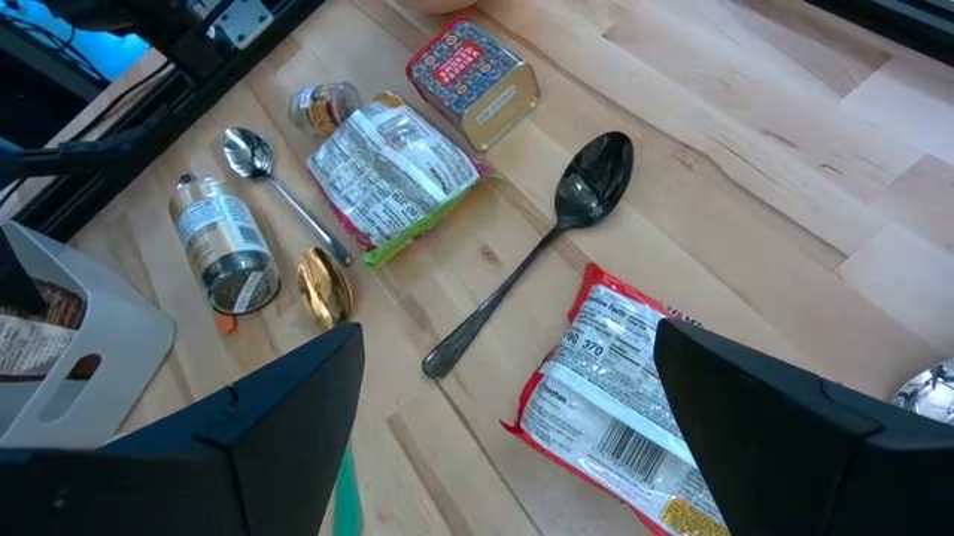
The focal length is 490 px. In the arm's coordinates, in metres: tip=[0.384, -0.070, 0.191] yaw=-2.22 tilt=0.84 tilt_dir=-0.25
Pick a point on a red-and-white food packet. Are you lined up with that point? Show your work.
Red-and-white food packet: at (626, 395)
Going straight down, the gripper lands at: (623, 418)
Error right in the picture ≈ 0.002 m
Error up in the picture ≈ 0.012 m
Picture right, in the arm's axes = (cos(yaw), sin(yaw)) = (cos(-2.22), sin(-2.22)) = (-0.605, -0.797)
Picture up, in the arm's axes = (-sin(yaw), cos(yaw)) = (0.797, -0.605)
Move = error right × picture right + error up × picture up = 0.002 × (-0.605, -0.797) + 0.012 × (0.797, -0.605) = (0.008, -0.009) m
Target = tip + move = (0.384, -0.070) + (0.008, -0.009) = (0.392, -0.079) m
Length of the move = √(0.008² + (-0.009)²) = 0.012 m
Lined up (within 0.02 m)? 0.012 < 0.02, so yes
